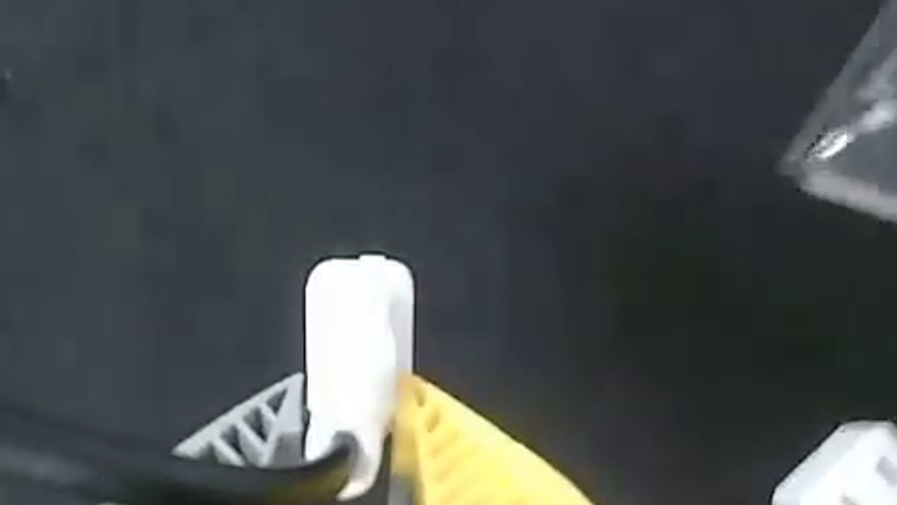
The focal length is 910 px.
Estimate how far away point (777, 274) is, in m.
0.246
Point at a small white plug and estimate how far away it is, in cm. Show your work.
Pixel: (359, 302)
Edge pixels: (306, 377), (399, 377)
Apparent span = 399 − 306 = 93 px
Physical span ≈ 1.2 cm
Depth = focal length × physical span ÷ apparent span = 910 × 1.2 ÷ 93 = 11.7 cm
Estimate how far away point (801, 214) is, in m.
0.250
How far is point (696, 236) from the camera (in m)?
0.250
